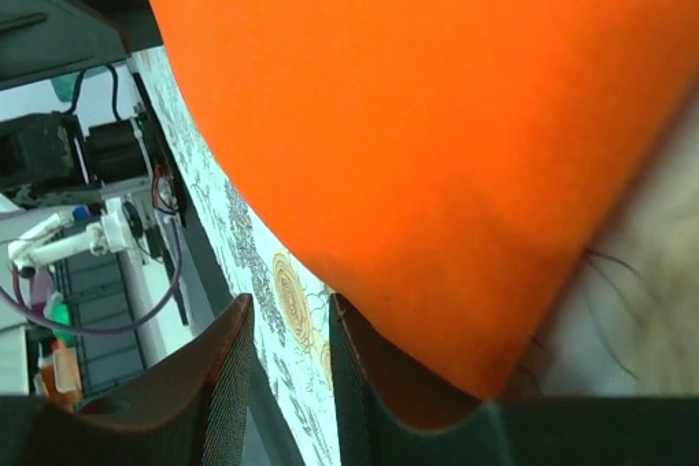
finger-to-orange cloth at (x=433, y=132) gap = 0.07 m
